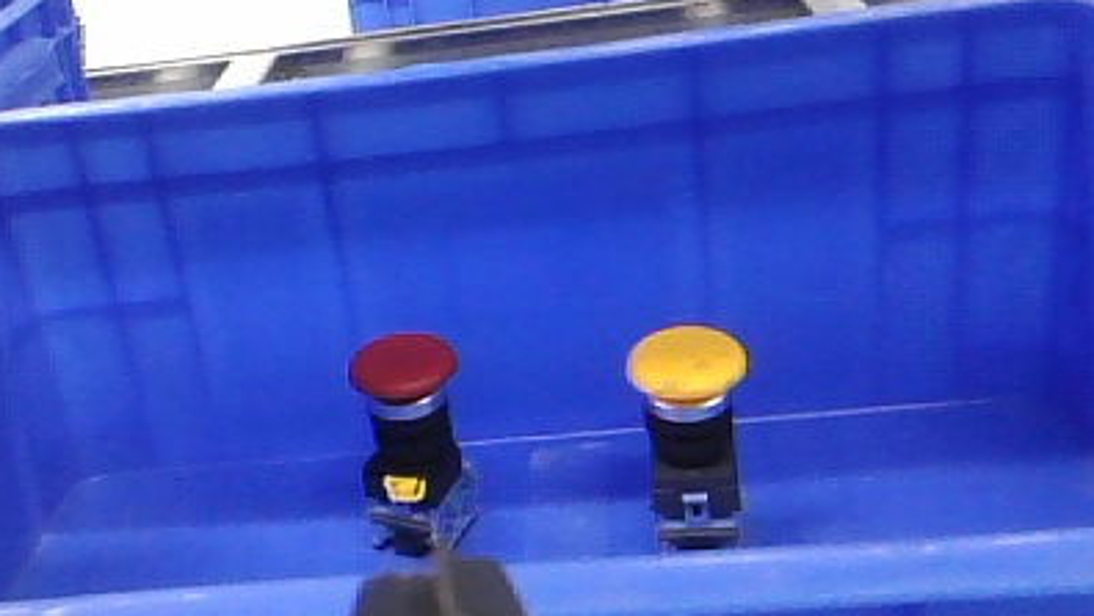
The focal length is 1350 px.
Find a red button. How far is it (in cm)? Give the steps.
Position in the image: (401, 368)
Opposite edges: (352, 367), (457, 367)
Size in the image = 457 - 352 = 105 px
Actual size: about 3.7 cm
Distance = focal length * actual size / size in the image = 1350 * 3.7 / 105 = 47.6 cm
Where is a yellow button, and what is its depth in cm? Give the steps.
Position in the image: (689, 363)
Opposite edges: (628, 366), (747, 366)
Size in the image = 747 - 628 = 119 px
Actual size: about 3.8 cm
Distance = focal length * actual size / size in the image = 1350 * 3.8 / 119 = 43.1 cm
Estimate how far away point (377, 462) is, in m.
0.477
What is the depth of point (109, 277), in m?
0.529
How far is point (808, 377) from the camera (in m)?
0.523
